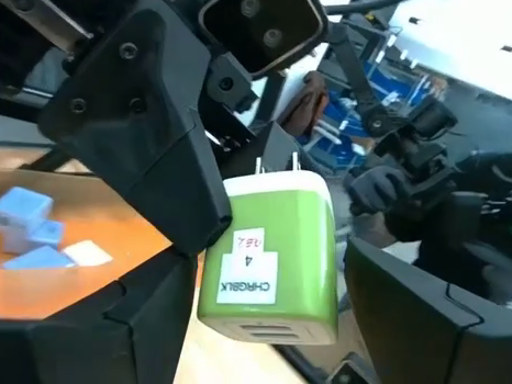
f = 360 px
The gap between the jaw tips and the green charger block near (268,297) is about 2.5 cm.
